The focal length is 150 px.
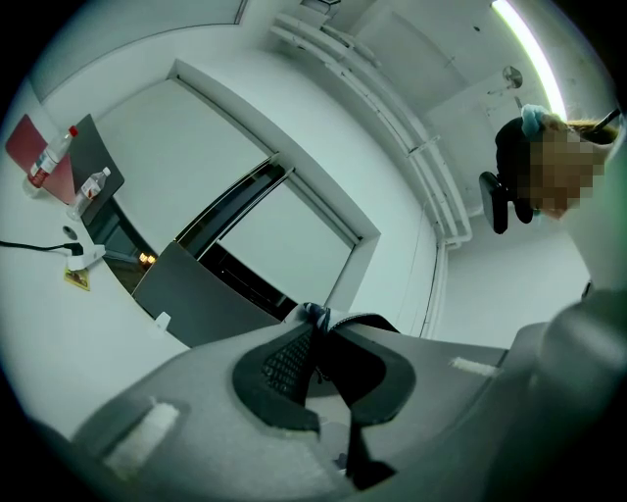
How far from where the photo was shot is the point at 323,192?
93.2 centimetres

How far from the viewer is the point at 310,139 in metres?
0.79

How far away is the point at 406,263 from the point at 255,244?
1132 millimetres

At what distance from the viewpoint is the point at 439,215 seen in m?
1.52

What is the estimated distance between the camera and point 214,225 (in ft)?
2.18

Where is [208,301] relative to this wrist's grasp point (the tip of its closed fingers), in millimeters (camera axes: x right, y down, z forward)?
(-334, 109, 274)

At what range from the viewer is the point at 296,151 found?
2.537 ft

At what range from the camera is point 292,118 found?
2.476ft

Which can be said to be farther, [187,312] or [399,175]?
[399,175]

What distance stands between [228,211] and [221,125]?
576 millimetres

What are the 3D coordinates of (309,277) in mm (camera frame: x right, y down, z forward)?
(-32, 172, 854)

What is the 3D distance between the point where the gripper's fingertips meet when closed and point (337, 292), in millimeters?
821

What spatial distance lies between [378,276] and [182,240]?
3.562 feet

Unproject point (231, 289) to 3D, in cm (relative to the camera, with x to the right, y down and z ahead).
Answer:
(-26.1, 12.9, 42.2)

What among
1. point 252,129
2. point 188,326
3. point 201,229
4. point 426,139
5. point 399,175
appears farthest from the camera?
point 399,175

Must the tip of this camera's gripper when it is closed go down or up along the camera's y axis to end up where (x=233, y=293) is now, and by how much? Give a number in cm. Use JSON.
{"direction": "down", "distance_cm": 8.9}

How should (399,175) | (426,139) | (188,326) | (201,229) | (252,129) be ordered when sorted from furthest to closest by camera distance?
(399,175), (426,139), (252,129), (201,229), (188,326)

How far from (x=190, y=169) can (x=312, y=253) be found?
817mm

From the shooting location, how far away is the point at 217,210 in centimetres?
67.1

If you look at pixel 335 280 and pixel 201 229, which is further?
pixel 335 280

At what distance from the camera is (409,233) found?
122.5 cm

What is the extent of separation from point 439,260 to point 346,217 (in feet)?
4.86

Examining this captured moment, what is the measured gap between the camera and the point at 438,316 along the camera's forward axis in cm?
124.2

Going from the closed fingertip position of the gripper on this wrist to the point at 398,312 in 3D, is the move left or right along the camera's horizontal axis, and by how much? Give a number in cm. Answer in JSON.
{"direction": "right", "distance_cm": 61.2}

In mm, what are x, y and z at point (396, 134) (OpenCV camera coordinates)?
(791, -1105, 1115)

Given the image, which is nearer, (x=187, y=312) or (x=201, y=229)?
(x=187, y=312)

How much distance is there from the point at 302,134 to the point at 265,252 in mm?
735
